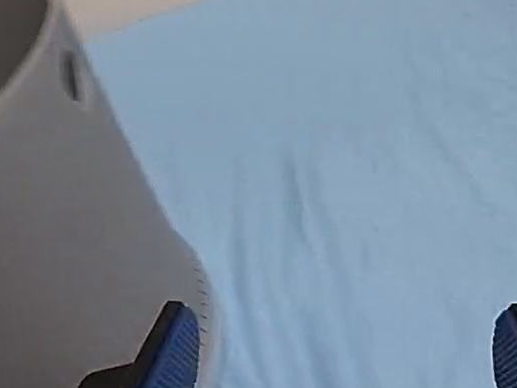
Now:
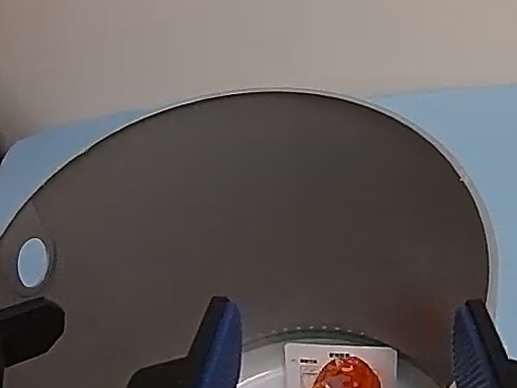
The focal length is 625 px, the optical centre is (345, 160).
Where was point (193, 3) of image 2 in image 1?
out of view
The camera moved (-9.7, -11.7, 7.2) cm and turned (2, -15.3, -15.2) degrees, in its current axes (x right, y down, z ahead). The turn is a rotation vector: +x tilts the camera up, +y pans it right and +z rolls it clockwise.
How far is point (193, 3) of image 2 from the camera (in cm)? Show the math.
Match in image 1: out of view, so can't triangulate
Depth by eye ≈ 75.2 cm
